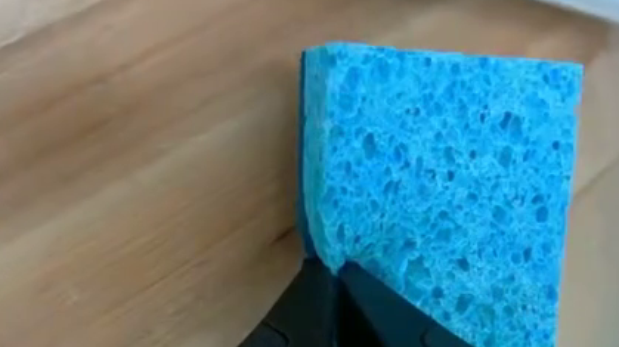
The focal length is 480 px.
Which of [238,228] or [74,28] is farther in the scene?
[238,228]

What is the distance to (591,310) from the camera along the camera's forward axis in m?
0.199

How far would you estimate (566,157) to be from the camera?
11.1cm

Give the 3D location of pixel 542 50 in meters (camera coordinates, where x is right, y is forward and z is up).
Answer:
(0.076, 0.160, 0.040)

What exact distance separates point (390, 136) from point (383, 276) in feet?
0.096

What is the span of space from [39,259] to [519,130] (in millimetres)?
107

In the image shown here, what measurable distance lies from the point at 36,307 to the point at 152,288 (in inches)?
0.96

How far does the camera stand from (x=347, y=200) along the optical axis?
0.098 m

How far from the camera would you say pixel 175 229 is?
0.110 meters

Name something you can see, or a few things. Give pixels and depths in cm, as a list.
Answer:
- small blue sponge (452, 194): 10.4 cm

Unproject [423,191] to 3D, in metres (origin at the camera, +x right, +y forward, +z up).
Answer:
(0.024, 0.102, -0.004)

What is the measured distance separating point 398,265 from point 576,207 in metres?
0.116

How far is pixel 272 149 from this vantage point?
4.68 inches

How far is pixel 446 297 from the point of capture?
10.3 cm

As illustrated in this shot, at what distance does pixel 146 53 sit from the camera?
0.102 meters

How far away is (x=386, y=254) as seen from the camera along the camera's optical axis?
0.100m

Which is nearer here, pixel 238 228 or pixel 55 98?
pixel 55 98

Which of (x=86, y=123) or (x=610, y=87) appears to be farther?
(x=610, y=87)
